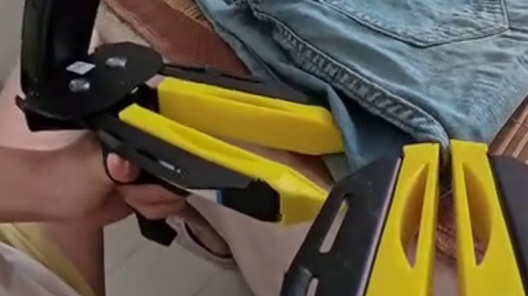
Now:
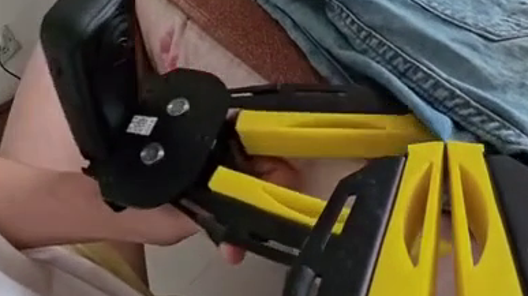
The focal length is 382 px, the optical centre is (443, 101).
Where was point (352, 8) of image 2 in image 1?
[291, 25]
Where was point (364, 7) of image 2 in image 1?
[301, 22]
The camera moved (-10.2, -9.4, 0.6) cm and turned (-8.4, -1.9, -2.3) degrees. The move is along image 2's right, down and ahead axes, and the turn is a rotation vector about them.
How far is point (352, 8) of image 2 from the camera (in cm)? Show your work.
In image 1: (291, 25)
Lens distortion: too large to triangulate
Depth: about 70.5 cm
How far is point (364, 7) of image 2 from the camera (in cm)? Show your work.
In image 1: (301, 22)
Lens distortion: too large to triangulate
Depth: about 69.9 cm
